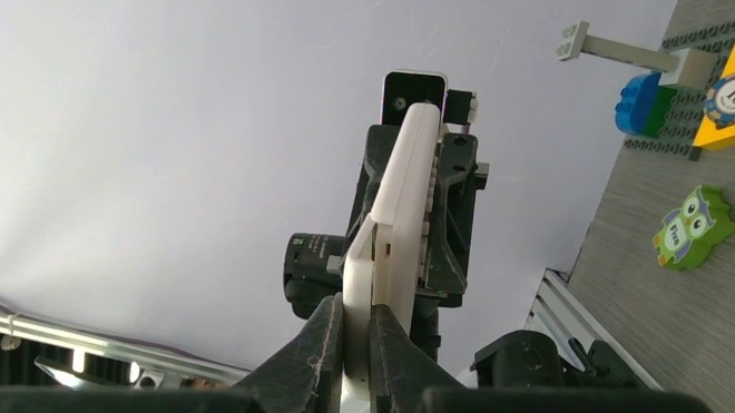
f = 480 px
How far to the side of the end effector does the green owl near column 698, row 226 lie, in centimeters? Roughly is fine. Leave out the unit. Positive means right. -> 28
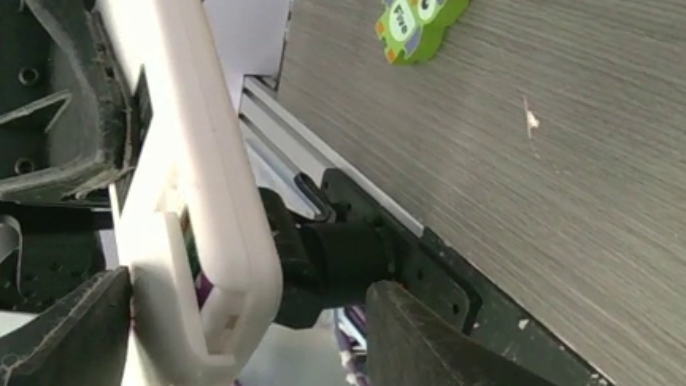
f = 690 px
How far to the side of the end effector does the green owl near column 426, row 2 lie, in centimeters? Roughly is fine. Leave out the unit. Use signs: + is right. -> 11
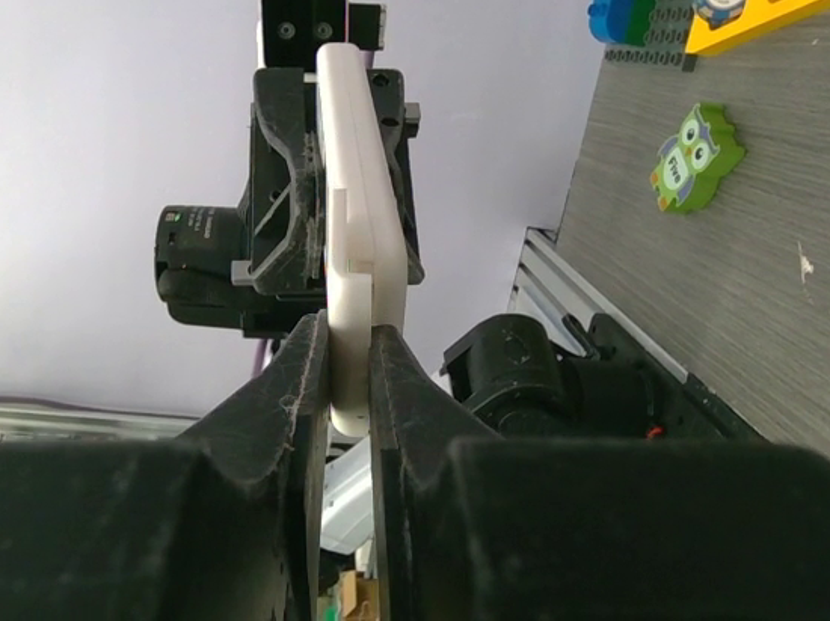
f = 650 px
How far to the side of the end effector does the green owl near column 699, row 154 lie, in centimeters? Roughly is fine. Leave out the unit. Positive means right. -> 22
